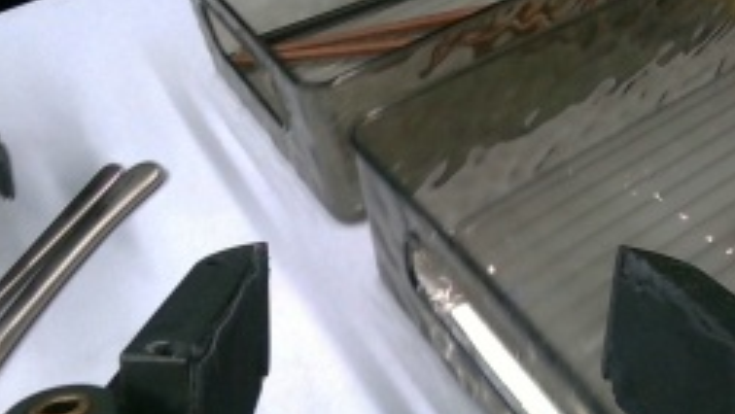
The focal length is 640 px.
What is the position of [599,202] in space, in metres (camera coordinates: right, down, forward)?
(0.098, -0.002, 0.266)

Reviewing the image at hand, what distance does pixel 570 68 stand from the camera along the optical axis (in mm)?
244

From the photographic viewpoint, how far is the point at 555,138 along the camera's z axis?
270 millimetres

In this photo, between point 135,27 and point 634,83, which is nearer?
point 634,83

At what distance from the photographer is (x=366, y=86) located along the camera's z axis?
0.737 feet

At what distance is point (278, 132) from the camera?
28.7 centimetres

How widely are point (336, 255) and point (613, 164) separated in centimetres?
12.8

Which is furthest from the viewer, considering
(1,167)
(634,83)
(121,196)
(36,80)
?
(36,80)

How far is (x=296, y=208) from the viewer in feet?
0.94

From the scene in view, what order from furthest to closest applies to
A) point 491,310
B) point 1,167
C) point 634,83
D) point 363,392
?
point 634,83
point 1,167
point 363,392
point 491,310

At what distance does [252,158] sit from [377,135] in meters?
0.12

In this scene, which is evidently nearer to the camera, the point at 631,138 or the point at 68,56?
the point at 631,138

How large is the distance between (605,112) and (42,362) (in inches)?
10.11

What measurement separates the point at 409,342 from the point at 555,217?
0.08 m

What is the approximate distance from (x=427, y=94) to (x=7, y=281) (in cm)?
19.8

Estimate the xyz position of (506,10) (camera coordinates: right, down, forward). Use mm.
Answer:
(52, -73, 241)

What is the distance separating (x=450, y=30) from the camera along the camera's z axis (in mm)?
231

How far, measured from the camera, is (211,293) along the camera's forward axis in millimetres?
83

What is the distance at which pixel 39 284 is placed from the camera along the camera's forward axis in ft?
0.89

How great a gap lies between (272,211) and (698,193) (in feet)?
0.60

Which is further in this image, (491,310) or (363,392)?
(363,392)

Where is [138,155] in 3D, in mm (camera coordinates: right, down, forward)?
(-116, -25, 325)

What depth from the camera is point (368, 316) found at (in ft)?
0.80
